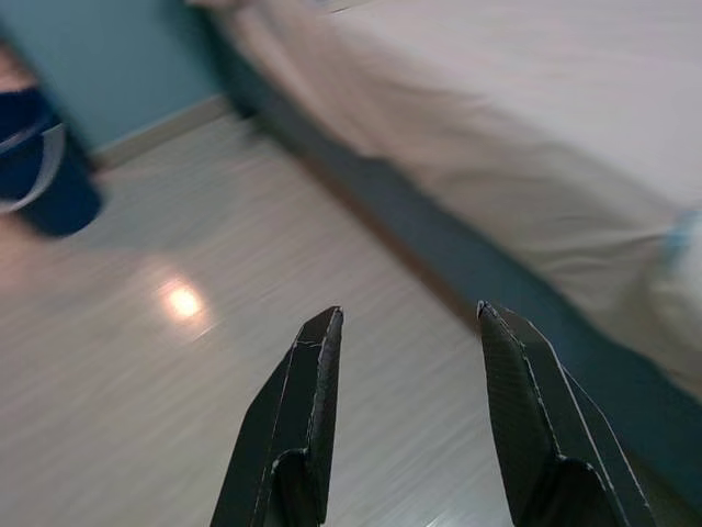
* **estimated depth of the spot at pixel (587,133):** 401 mm
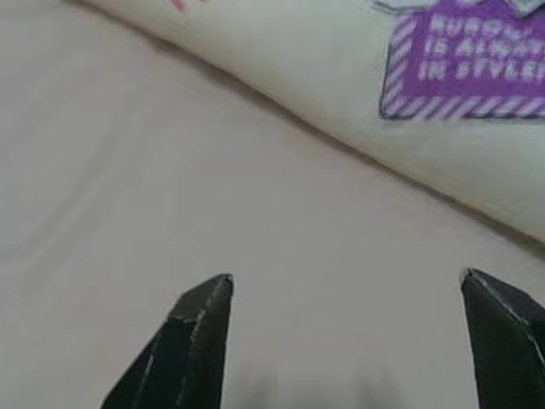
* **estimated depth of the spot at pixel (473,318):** 106 mm
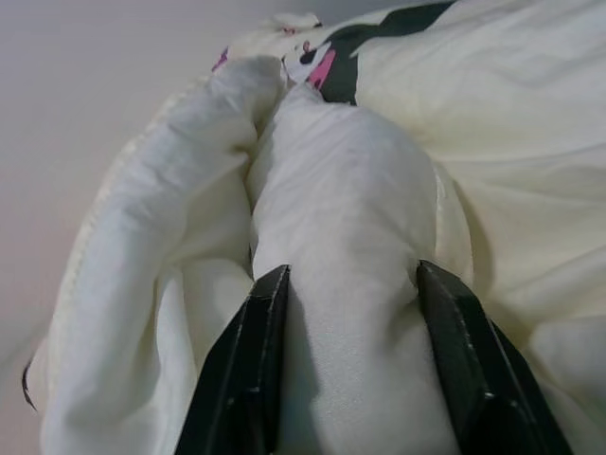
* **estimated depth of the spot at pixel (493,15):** 168 mm
